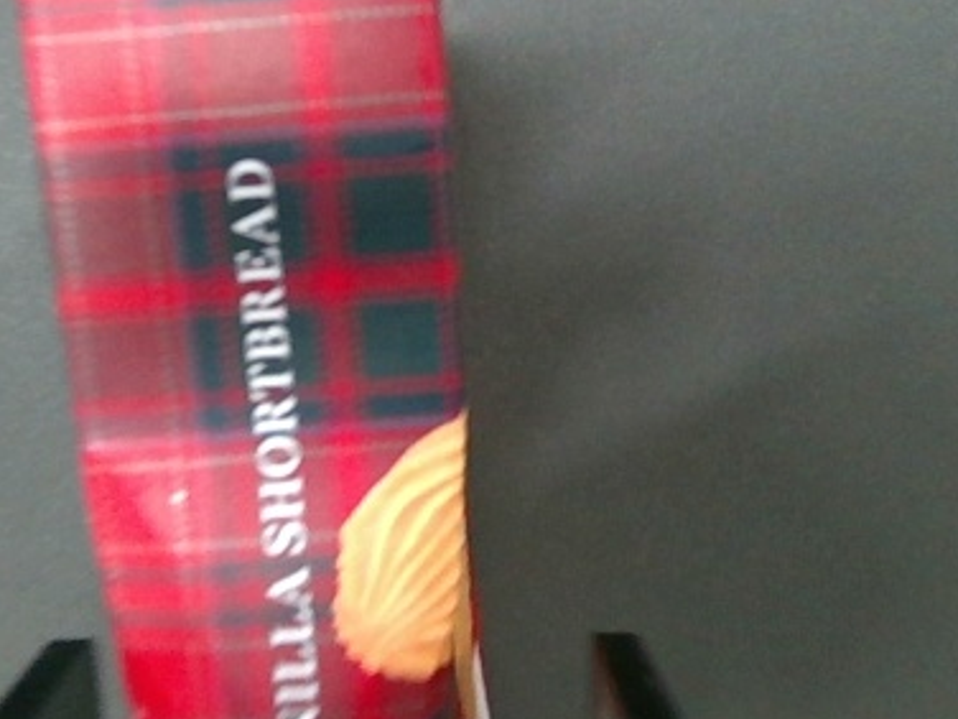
The box at (261,353) appears at a camera distance of 10.3 centimetres.
For the fingers to line up with the box at (261,353), the hand should shift 0.4 centimetres left.
Looking through the wrist camera, the vertical separation between the gripper's forward line and the box at (261,353) is 6.0 centimetres up.
